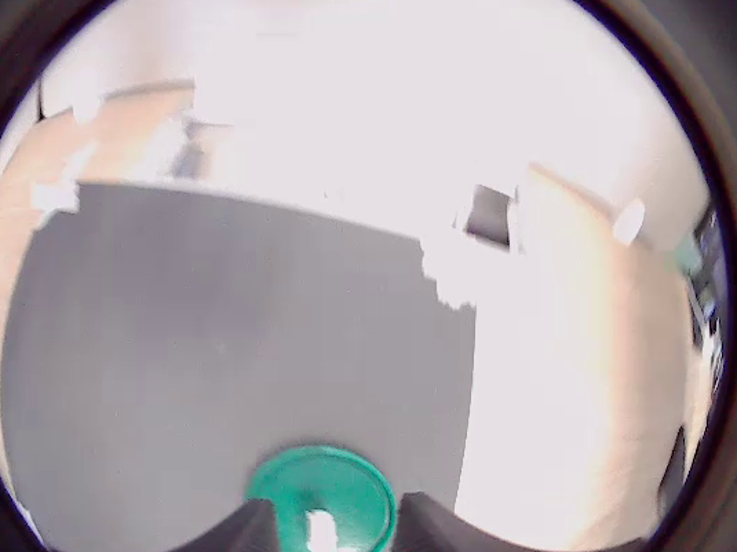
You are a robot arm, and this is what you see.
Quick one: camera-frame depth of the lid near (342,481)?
About 19.1cm.
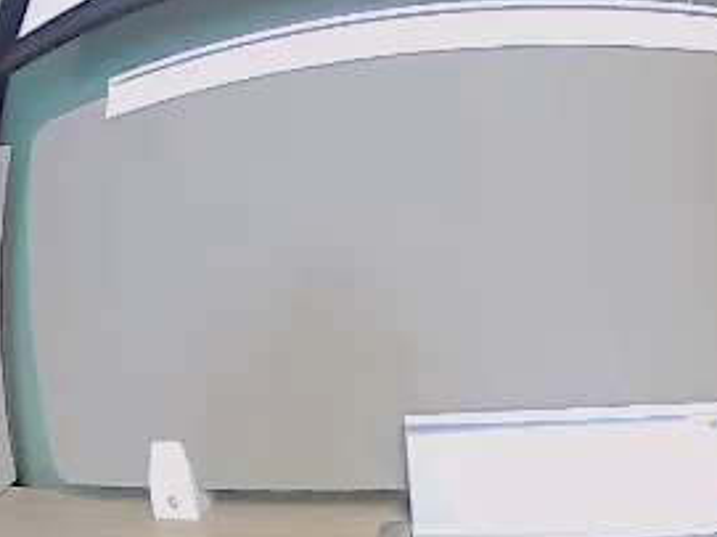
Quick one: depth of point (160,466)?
About 52.2cm.
